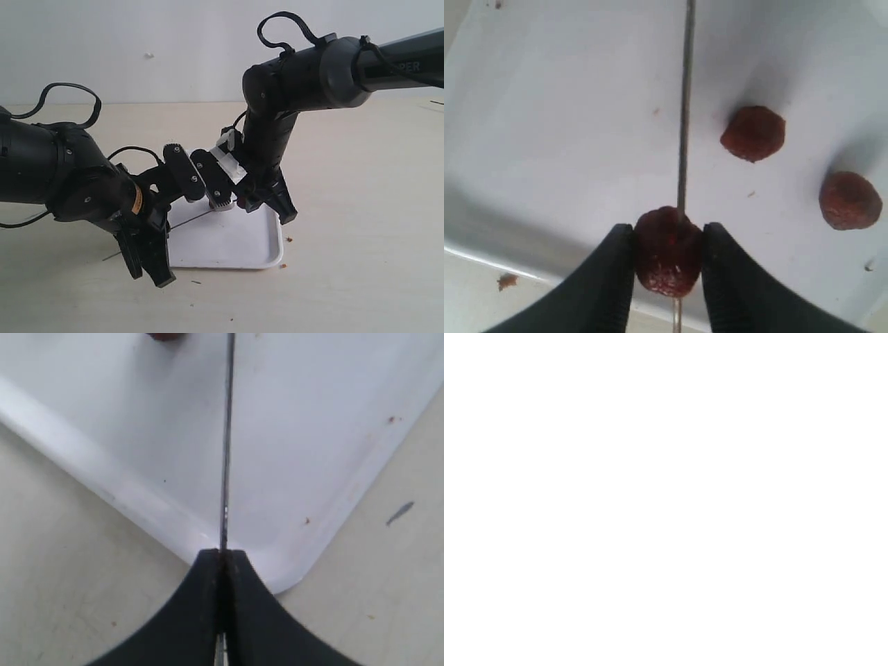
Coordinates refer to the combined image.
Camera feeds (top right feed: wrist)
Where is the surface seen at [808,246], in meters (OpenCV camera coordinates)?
(0.081, 0.053, 0.193)

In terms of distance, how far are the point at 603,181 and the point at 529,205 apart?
0.033 m

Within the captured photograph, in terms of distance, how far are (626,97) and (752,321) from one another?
3.99 inches

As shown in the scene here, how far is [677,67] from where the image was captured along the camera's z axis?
0.143 metres

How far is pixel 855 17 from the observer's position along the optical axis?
15.2 centimetres

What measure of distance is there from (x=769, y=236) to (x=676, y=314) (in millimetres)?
65

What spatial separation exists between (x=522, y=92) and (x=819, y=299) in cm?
20.3

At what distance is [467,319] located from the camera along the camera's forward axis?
0.535ft

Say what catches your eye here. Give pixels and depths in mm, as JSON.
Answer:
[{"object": "tray", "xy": [569, 104], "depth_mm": 139}, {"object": "skewer", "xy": [684, 104], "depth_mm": 149}]

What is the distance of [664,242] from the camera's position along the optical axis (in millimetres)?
110

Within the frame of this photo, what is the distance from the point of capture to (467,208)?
14.4 cm

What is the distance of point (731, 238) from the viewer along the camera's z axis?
0.340 feet

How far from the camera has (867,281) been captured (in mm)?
214

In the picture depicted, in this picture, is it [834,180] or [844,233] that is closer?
[834,180]

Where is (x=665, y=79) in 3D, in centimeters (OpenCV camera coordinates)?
(0.0, -3.1, 14.3)

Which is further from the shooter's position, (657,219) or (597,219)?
(597,219)

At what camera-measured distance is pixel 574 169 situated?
149 mm

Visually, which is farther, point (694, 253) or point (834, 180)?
point (834, 180)
